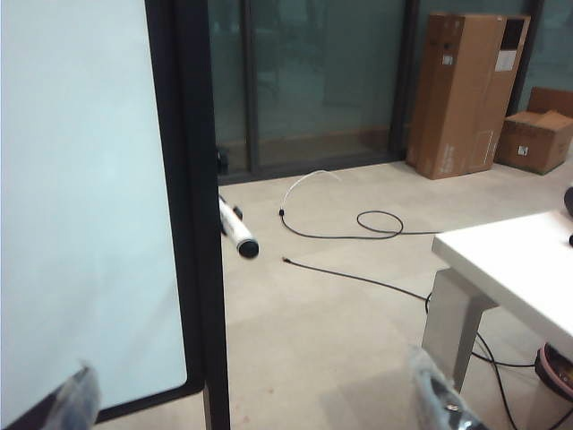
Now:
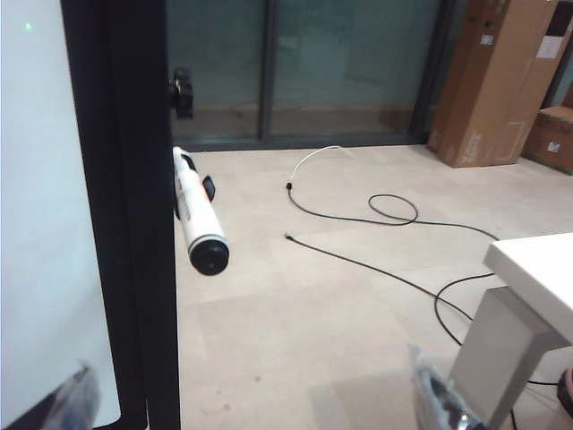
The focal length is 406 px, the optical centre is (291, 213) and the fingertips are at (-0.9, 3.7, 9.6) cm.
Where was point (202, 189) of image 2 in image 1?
[234, 214]
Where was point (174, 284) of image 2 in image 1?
[222, 280]
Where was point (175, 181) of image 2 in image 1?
[219, 211]
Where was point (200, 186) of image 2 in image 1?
[233, 213]
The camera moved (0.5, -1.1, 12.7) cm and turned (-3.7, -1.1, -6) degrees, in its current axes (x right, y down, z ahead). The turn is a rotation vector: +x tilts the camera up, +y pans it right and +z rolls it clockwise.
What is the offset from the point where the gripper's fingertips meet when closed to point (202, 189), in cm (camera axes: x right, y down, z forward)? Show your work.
Same point in image 1: (234, 214)
Lens distortion: small
Without the rotation = (234, 214) rotated by (3.7, 1.1, 6) degrees = (243, 182)
Parallax in x = 243 - 202 = 41 px
Pixels from centre = 243 - 291 = -48 px
Depth = (focal length * move right - pixels from centre * move ahead) / parallax = (406 * 0.5 - (-48) * 12.7) / 41 = (203 - (-609.6)) / 41 = 812.6 / 41 = 19.8 cm
Right of the camera = (x - centre x) * depth / focal length = (202 - 291) * 19.8 / 406 = -4.3 cm
Down from the camera = (y - centre y) * depth / focal length = (189 - 213) * 19.8 / 406 = -1.2 cm
From the fingertips = (right, down, depth) - fingertips = (-4.3, -1.2, 19.8) - (-0.9, 3.7, 9.6) = (-3.4, -4.9, 10.2) cm
Between the fingers? no
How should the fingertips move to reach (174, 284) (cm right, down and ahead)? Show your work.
Same point in image 1: (222, 280)
Lens distortion: small
Without the rotation = (222, 280) rotated by (3.7, 1.1, 6) degrees = (225, 246)
Parallax in x = 225 - 174 = 51 px
Pixels from centre = 225 - 291 = -66 px
Depth = (focal length * move right - pixels from centre * move ahead) / parallax = (406 * 0.5 - (-66) * 12.7) / 51 = (203 - (-838.2)) / 51 = 1041.2 / 51 = 20.4 cm
Right of the camera = (x - centre x) * depth / focal length = (174 - 291) * 20.4 / 406 = -5.9 cm
Down from the camera = (y - centre y) * depth / focal length = (284 - 213) * 20.4 / 406 = 3.6 cm
From the fingertips = (right, down, depth) - fingertips = (-5.9, 3.6, 20.4) - (-0.9, 3.7, 9.6) = (-5.0, -0.1, 10.8) cm
Between the fingers? no
